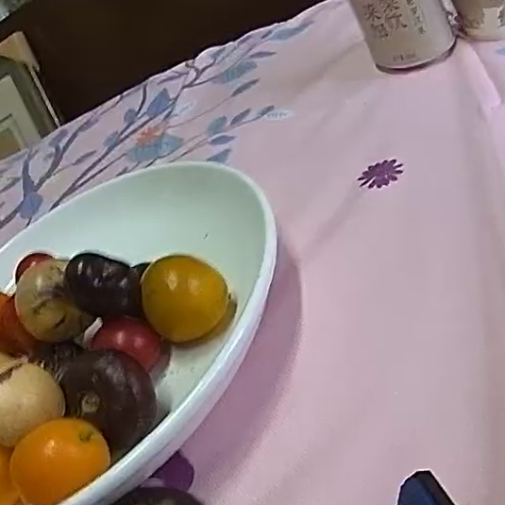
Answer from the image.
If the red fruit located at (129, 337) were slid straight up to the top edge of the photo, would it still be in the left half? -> Yes
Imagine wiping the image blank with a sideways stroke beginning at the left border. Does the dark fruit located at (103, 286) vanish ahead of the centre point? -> Yes
